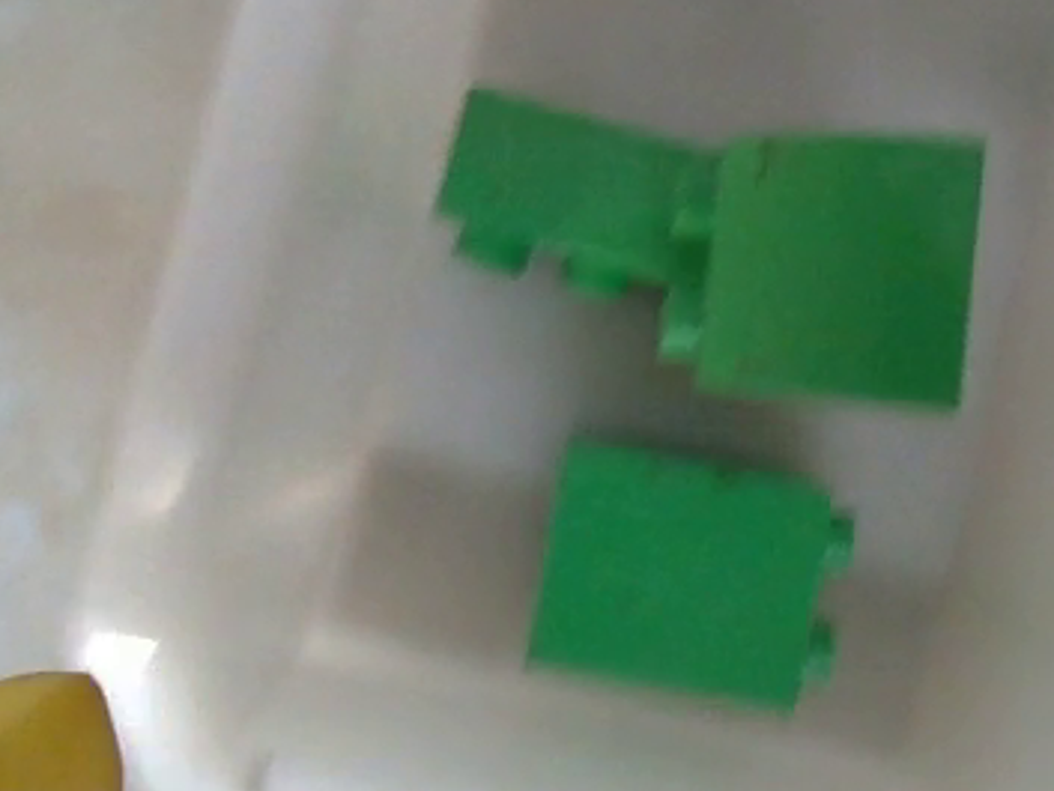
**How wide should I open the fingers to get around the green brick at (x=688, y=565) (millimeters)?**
About 37 millimeters, judging by the image.

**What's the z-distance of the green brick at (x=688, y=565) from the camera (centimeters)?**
16.1 centimeters or so.

